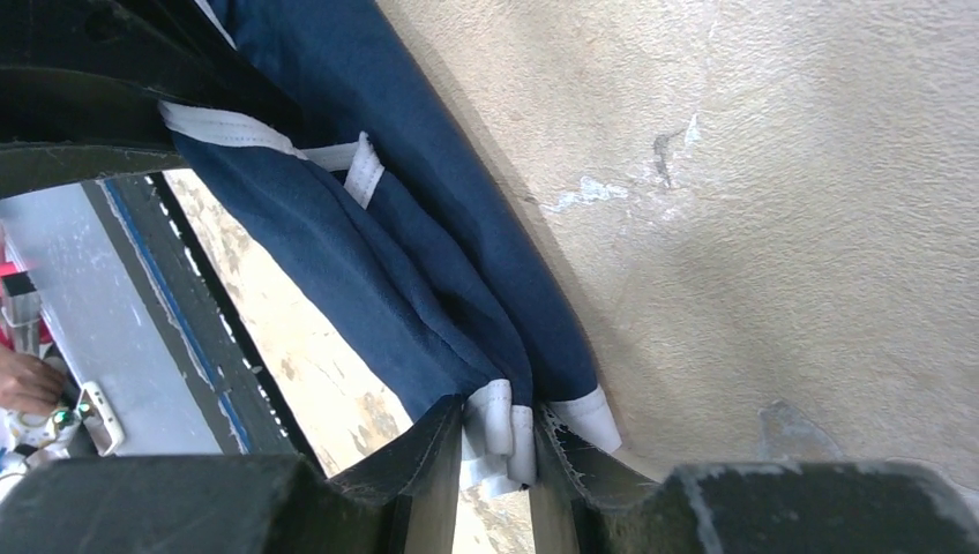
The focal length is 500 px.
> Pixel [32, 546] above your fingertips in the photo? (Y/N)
N.
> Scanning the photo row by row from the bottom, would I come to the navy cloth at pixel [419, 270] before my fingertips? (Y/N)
N.
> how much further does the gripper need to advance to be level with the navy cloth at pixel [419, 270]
Estimated 25 mm.
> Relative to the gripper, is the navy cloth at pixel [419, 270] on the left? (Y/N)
Y
